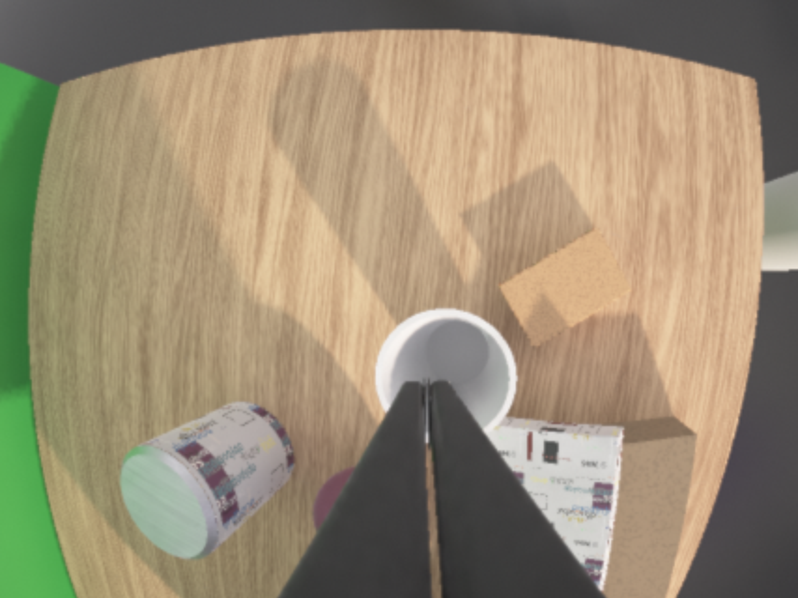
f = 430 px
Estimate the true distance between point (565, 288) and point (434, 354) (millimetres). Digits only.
90

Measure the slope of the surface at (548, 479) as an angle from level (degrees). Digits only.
25

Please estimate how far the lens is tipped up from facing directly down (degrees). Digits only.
12

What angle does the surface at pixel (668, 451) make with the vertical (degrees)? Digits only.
90

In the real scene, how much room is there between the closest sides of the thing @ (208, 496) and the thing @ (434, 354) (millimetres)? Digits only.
103

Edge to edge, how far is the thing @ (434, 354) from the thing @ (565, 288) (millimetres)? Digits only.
17

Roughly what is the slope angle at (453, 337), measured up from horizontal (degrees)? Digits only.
0

